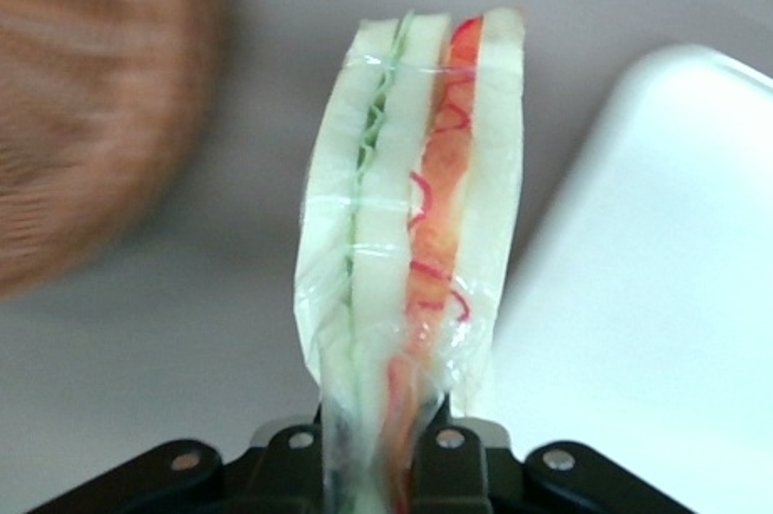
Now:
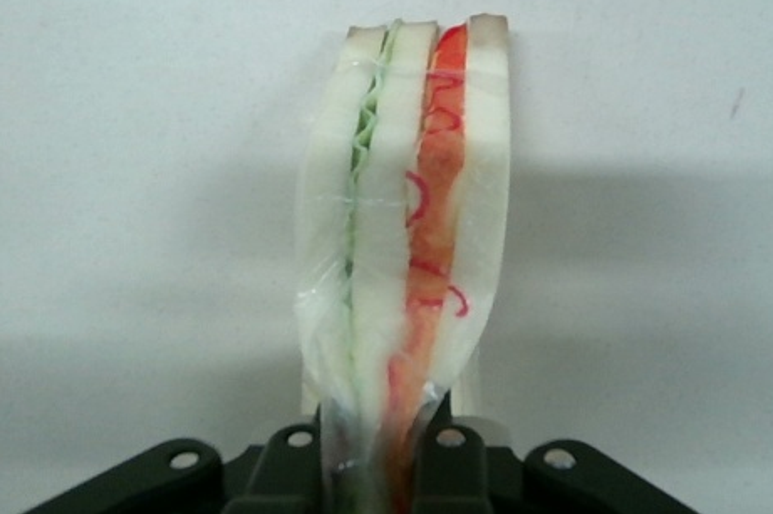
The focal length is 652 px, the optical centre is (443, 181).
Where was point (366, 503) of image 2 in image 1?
moved
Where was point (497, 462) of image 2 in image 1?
on the gripper
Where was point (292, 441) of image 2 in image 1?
on the gripper
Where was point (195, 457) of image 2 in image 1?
on the gripper
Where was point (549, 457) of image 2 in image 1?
on the gripper
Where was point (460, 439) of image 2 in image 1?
on the gripper
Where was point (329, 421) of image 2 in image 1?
on the gripper
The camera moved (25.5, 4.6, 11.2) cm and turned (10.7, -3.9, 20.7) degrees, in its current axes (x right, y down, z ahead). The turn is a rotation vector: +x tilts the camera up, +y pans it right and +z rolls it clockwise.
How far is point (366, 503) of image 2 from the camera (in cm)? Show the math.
Same point in image 1: it moved, so can't triangulate
Estimated depth ≈ 11.7 cm
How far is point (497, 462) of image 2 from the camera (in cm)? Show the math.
Same point in image 1: it moves with the camera, so can't triangulate
Estimated depth ≈ 11.9 cm
